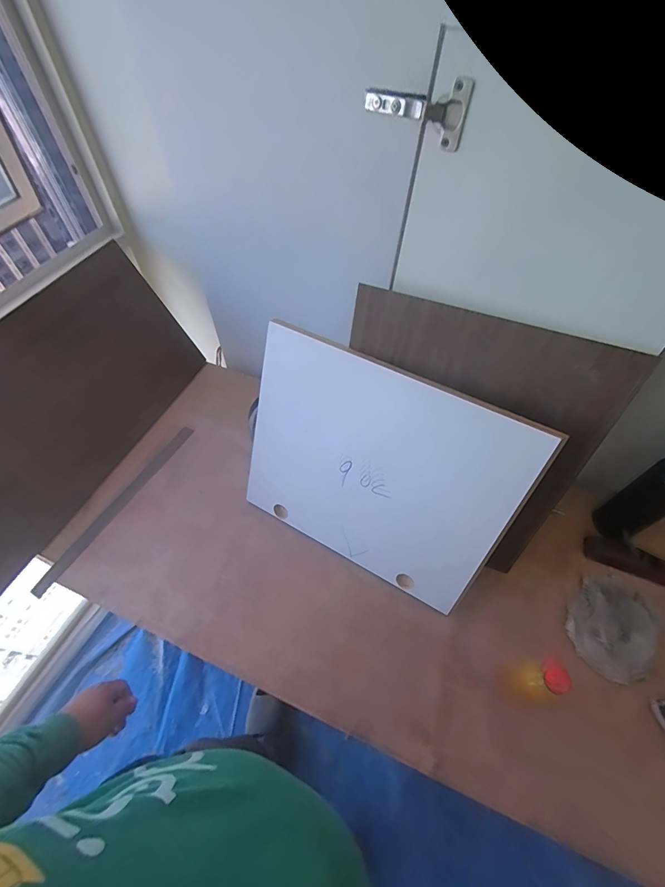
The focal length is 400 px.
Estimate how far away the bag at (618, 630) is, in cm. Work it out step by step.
Endpoints: (611, 576), (611, 682)
True size ≈ 19.1 cm
Size in the image = 682 − 576 = 106 px
Depth = focal length × true size / size in the image = 400 × 19.1 / 106 = 72.1 cm
